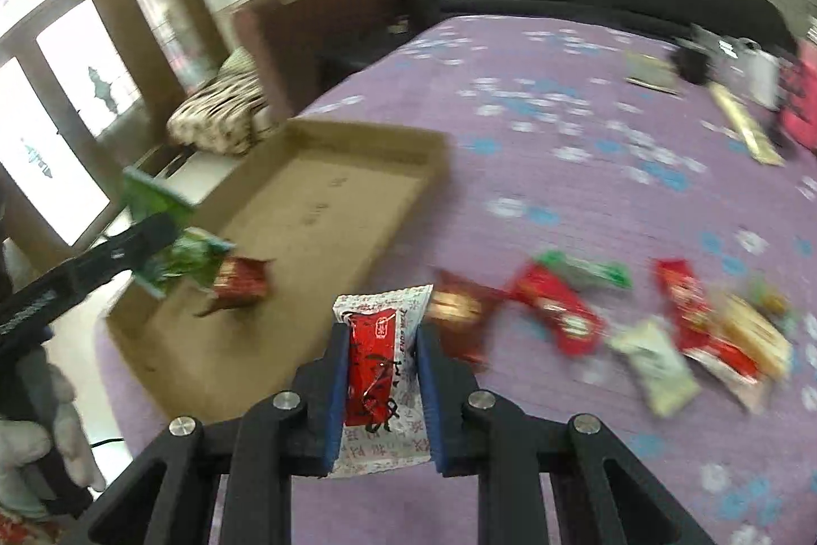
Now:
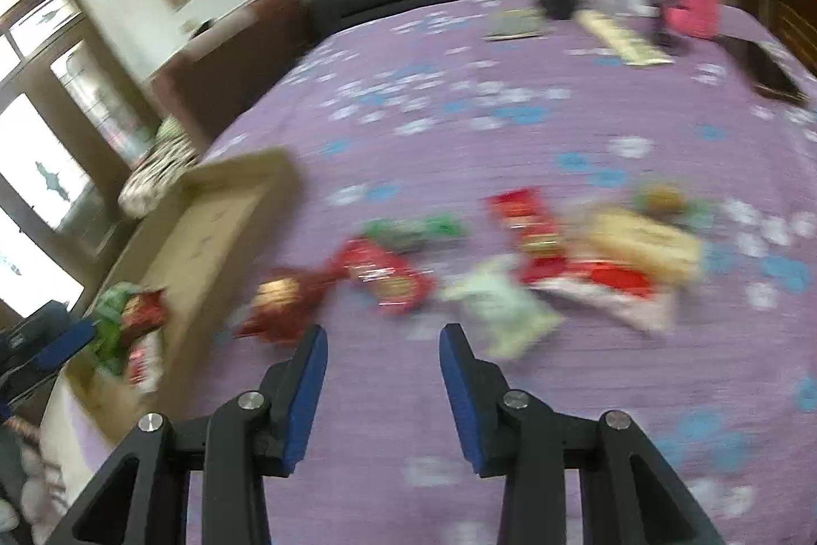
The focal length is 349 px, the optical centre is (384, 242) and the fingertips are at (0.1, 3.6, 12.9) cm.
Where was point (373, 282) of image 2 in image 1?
[556, 317]
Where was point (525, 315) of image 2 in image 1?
[679, 379]
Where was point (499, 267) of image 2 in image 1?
[659, 328]
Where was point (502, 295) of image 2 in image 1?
[666, 357]
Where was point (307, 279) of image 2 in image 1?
[485, 297]
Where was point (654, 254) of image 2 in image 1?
[764, 348]
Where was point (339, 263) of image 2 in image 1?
[516, 286]
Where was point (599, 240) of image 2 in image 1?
[733, 326]
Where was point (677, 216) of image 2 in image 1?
[777, 318]
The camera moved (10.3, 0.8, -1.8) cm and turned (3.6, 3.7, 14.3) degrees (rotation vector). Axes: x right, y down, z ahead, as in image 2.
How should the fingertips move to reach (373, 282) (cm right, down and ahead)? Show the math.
Same point in image 1: (556, 317)
Lens distortion: too large to triangulate
Depth: about 20.2 cm
Right of the camera = (x - centre x) * depth / focal length = (373 - 384) * 20.2 / 349 = -0.6 cm
Down from the camera = (y - centre y) * depth / focal length = (282 - 242) * 20.2 / 349 = 2.3 cm
From the fingertips = (right, down, depth) - fingertips = (-0.6, 2.3, 20.2) - (0.1, 3.6, 12.9) = (-0.7, -1.3, 7.3) cm
Would the fingertips close on that exact spot? no
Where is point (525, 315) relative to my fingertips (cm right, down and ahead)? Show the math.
Same point in image 1: (679, 379)
Lens distortion: too large to triangulate
Depth: about 15.1 cm
Right of the camera: about 6.6 cm
Down from the camera: about 3.4 cm
From the fingertips = (right, down, depth) - fingertips = (6.6, 3.4, 15.1) - (0.1, 3.6, 12.9) = (6.5, -0.2, 2.2) cm
Would the fingertips close on that exact spot? no
